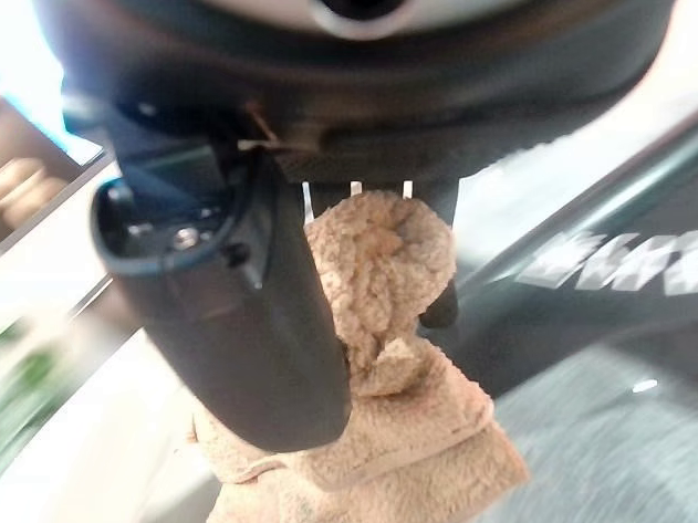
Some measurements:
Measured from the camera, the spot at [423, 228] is 87 millimeters away.
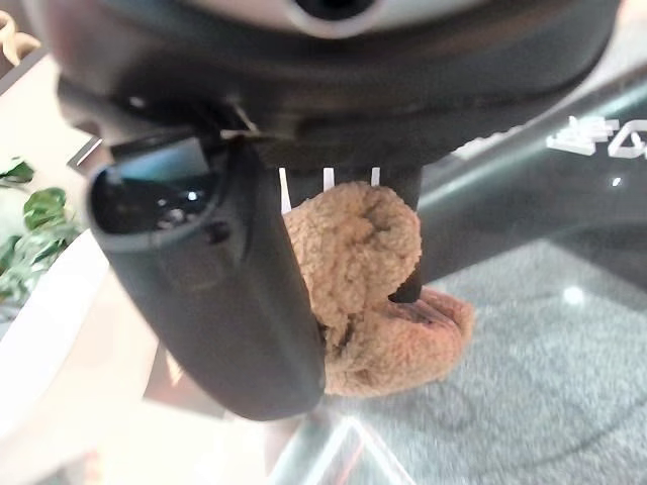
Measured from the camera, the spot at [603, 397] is 118 millimeters away.
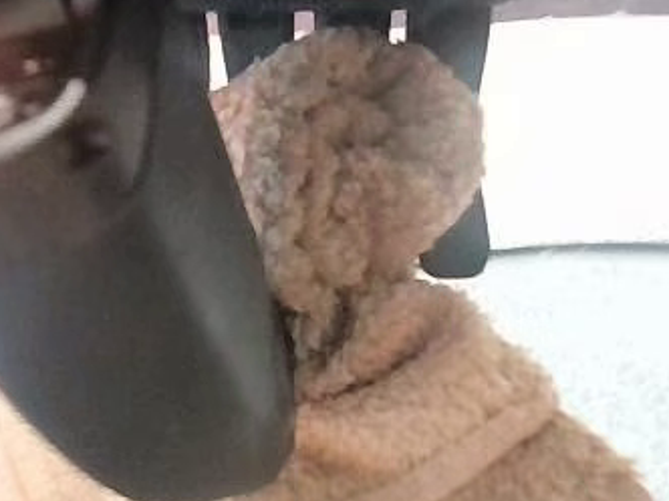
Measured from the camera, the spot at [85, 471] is 79 millimeters away.
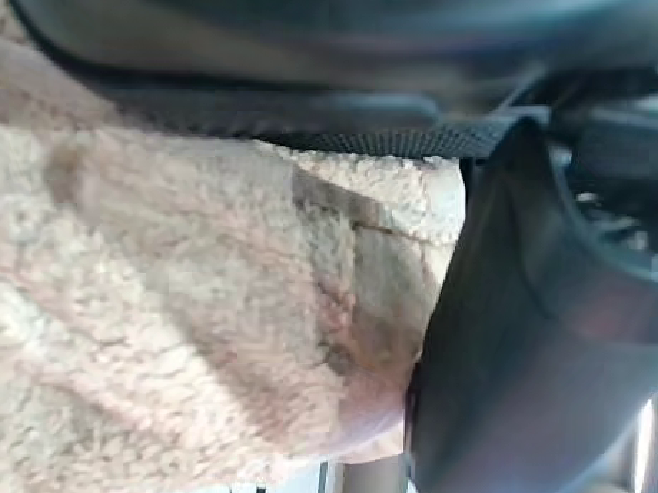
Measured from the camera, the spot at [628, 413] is 59 millimeters away.
